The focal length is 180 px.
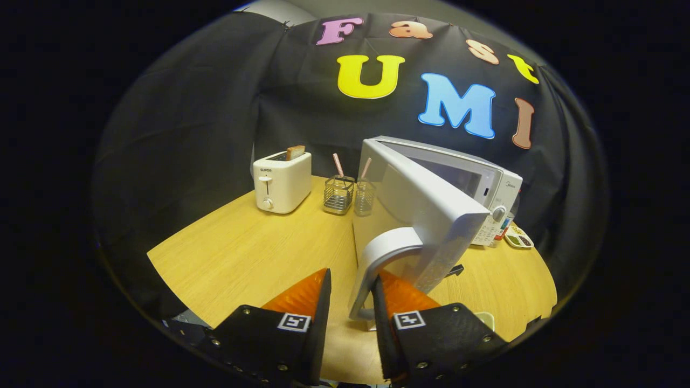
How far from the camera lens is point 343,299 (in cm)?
24.5

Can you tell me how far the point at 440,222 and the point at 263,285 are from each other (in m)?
0.30

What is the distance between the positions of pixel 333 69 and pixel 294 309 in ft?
3.17

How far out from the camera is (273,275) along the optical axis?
279 mm

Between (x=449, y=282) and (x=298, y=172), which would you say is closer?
(x=449, y=282)

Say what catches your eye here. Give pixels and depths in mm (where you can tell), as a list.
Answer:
- microwave [457,178]
- worktop [243,253]: 320 mm

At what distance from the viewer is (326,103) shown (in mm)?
703

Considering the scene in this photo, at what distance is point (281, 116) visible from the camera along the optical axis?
2.552ft

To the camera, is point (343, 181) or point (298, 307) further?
point (343, 181)

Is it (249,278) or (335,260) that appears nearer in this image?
(249,278)

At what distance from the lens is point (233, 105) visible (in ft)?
1.98

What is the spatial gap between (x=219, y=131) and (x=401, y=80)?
87.4 centimetres

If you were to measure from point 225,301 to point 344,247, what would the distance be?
0.28 metres

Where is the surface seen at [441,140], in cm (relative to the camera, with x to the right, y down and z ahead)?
(38.0, -28.8, 62.3)

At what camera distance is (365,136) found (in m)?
0.72

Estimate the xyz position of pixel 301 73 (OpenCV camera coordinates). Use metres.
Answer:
(-0.254, -0.759, 0.656)

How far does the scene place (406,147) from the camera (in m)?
0.33

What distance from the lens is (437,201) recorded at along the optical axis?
10.1cm
